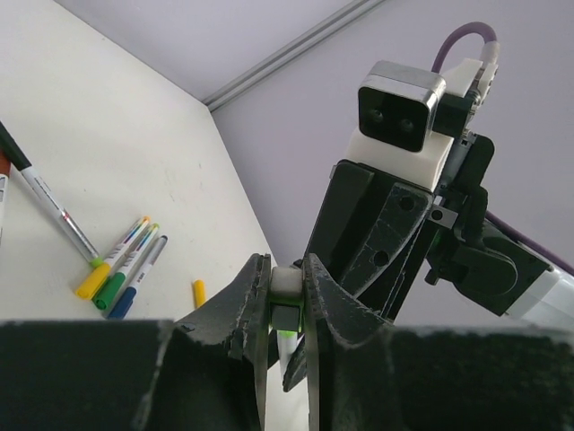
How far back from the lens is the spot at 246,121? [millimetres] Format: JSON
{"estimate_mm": 841}
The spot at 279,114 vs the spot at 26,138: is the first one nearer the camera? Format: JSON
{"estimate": false}
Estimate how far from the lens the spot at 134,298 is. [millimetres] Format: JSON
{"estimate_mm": 348}
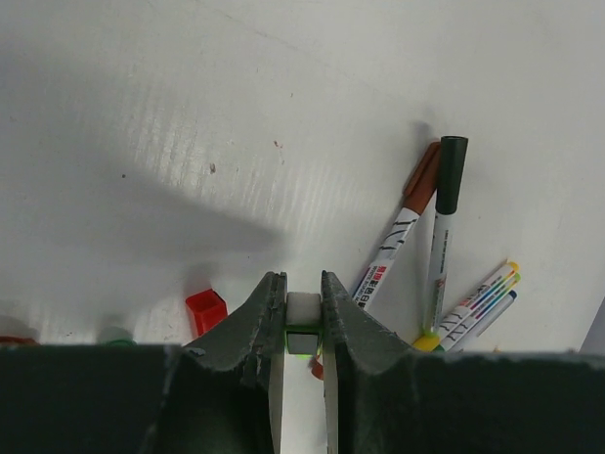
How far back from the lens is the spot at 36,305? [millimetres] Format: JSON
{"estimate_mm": 115}
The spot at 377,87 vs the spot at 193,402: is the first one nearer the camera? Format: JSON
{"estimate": false}
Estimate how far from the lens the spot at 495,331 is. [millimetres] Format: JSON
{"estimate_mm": 338}
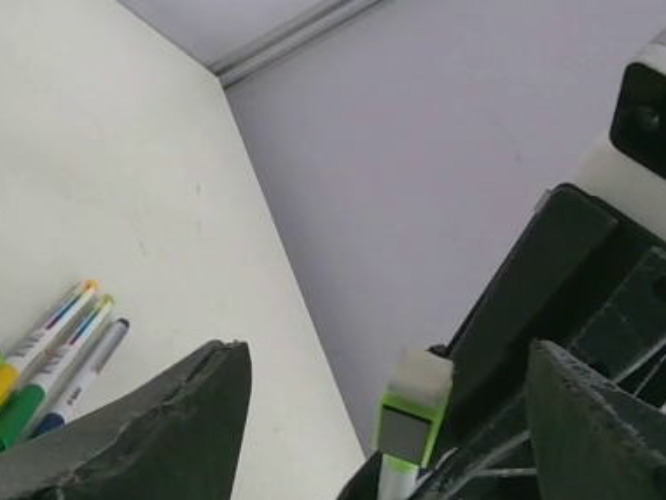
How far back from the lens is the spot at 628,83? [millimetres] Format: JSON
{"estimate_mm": 203}
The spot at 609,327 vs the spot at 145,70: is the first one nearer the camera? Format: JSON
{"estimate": true}
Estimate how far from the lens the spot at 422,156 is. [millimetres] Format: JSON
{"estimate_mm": 803}
